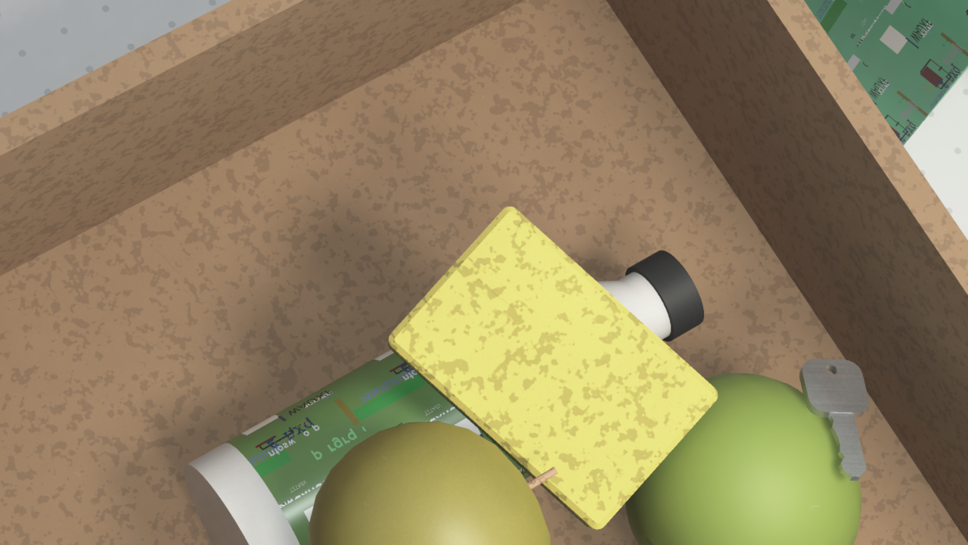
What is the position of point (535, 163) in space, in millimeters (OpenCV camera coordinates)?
(19, -41, 1036)

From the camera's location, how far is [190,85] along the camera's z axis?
0.926 m

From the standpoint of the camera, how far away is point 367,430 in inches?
36.58

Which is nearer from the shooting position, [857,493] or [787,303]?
[857,493]

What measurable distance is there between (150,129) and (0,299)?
0.094 metres

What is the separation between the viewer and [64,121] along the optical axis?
35.01 inches

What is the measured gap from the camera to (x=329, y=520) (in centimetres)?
86.9

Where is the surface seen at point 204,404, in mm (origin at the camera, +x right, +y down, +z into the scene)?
(-99, 47, 988)

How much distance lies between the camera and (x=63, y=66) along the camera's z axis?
3.358ft

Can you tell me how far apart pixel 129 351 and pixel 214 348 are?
1.18 inches

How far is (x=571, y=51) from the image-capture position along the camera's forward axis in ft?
3.453

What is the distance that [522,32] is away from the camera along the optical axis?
3.452ft

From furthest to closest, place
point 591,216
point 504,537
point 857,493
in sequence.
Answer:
point 591,216 > point 857,493 > point 504,537

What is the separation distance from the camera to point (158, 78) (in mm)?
902

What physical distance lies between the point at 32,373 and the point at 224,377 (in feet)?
0.222

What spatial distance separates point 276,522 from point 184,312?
0.113m

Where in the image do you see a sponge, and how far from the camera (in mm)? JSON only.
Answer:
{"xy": [552, 368], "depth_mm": 911}
